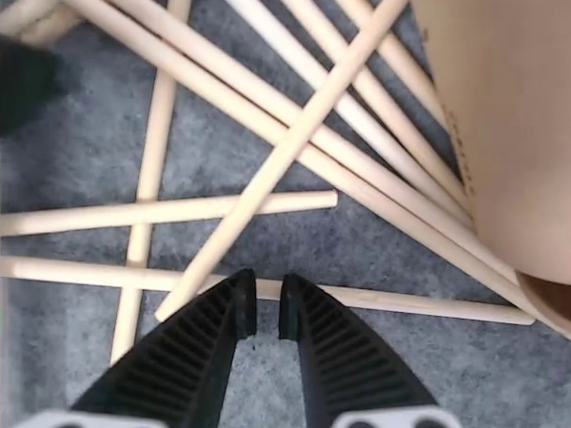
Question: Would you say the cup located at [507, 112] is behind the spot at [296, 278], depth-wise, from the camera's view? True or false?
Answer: false

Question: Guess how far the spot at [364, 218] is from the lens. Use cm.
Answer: 12.9

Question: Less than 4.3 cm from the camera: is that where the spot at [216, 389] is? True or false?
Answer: false

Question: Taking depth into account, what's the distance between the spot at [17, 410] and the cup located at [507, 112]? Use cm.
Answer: 15.2

